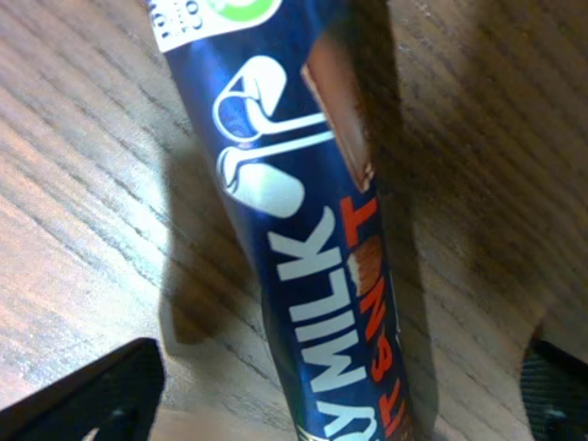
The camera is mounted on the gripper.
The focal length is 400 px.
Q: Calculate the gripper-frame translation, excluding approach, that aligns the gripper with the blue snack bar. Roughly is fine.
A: left by 1 cm, up by 7 cm
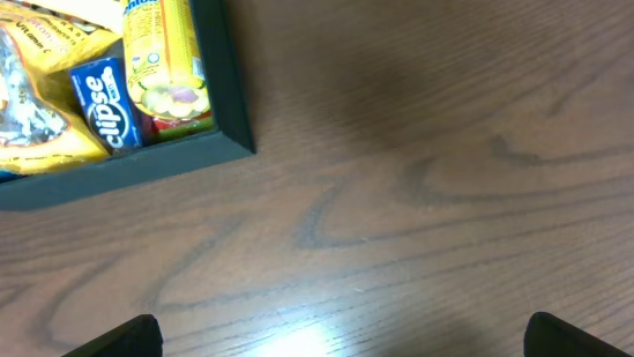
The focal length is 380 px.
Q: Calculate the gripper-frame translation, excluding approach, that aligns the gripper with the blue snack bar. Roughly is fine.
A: left by 16 cm, up by 2 cm
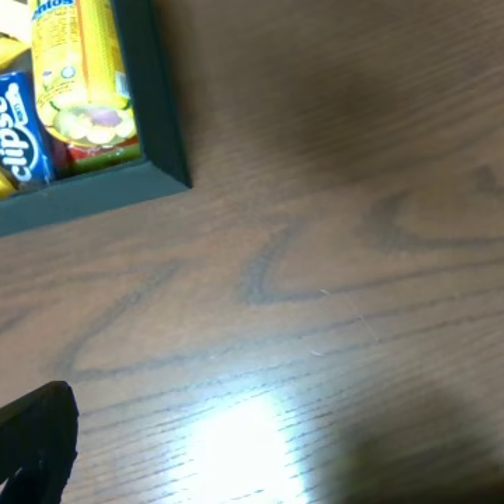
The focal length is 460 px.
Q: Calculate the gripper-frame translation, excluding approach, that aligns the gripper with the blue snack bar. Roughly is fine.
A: left by 16 cm, up by 1 cm
